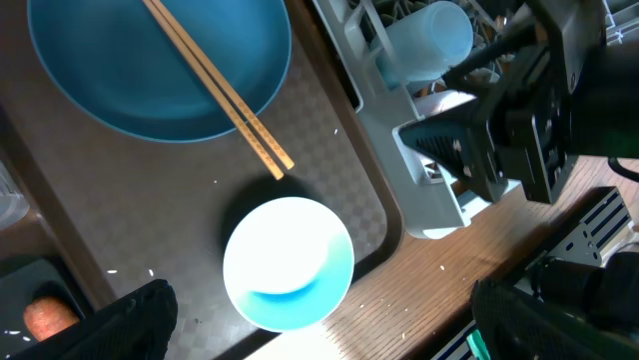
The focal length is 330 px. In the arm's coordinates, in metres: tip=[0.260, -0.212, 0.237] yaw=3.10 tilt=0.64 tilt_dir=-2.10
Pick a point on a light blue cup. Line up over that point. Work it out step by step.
Light blue cup: at (281, 313)
Going straight down, the gripper lands at: (243, 239)
Error right in the image ≈ 0.039 m
Error up in the image ≈ -0.072 m
Image right, in the arm's axes = (cos(yaw), sin(yaw)) = (cos(3.10), sin(3.10)) = (-0.999, 0.042)
Image up, in the arm's axes = (-sin(yaw), cos(yaw)) = (-0.042, -0.999)
Move = error right × image right + error up × image up = 0.039 × (-0.999, 0.042) + (-0.072) × (-0.042, -0.999) = (-0.036, 0.074) m
Target = tip + move = (0.260, -0.212) + (-0.036, 0.074) = (0.224, -0.138) m
Length of the move = √((-0.036)² + 0.074²) = 0.082 m
Lined up before moving (within 0.02 m)? 0.082 ≥ 0.02, so no
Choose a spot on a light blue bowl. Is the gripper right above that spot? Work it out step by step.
Light blue bowl: at (114, 63)
Going straight down, the gripper lands at: (243, 239)
Error right in the image ≈ -0.121 m
Error up in the image ≈ 0.159 m
Image right, in the arm's axes = (cos(yaw), sin(yaw)) = (cos(3.10), sin(3.10)) = (-0.999, 0.042)
Image up, in the arm's axes = (-sin(yaw), cos(yaw)) = (-0.042, -0.999)
Move = error right × image right + error up × image up = -0.121 × (-0.999, 0.042) + 0.159 × (-0.042, -0.999) = (0.114, -0.164) m
Target = tip + move = (0.260, -0.212) + (0.114, -0.164) = (0.374, -0.376) m
Length of the move = √(0.114² + (-0.164)²) = 0.200 m
Lined up (within 0.02 m)? 0.200 ≥ 0.02, so no
